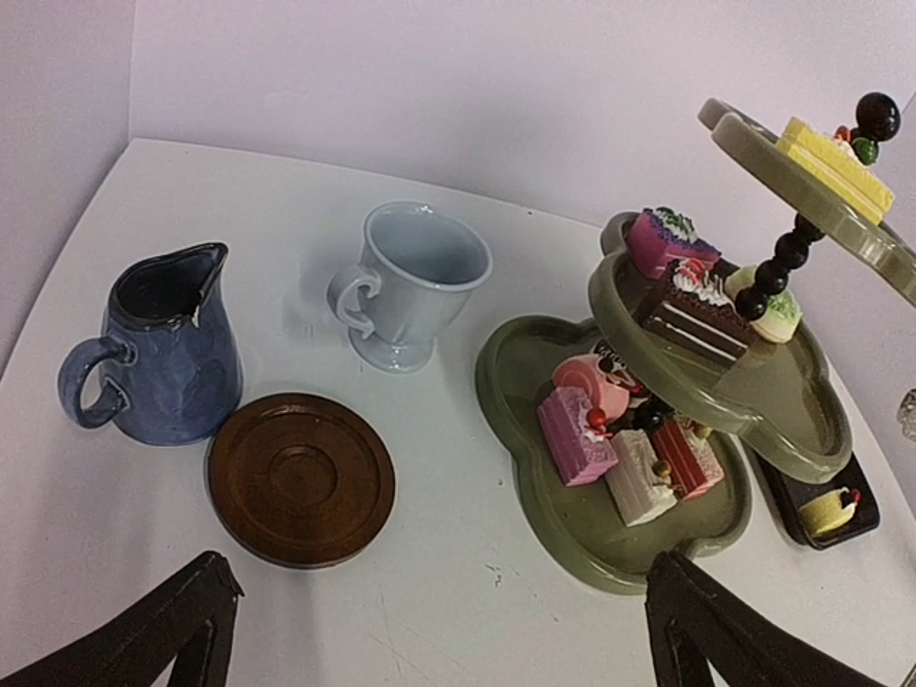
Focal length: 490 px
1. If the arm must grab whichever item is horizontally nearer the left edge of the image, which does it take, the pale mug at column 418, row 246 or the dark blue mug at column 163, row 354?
the dark blue mug
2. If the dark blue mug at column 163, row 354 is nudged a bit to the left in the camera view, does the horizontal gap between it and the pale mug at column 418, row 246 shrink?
no
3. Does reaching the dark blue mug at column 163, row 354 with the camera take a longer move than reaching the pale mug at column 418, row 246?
no
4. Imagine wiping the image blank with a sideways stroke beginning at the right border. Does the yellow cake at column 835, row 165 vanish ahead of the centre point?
yes
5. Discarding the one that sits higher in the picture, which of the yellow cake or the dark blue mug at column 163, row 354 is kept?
the dark blue mug
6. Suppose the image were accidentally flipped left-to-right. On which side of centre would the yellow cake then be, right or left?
left
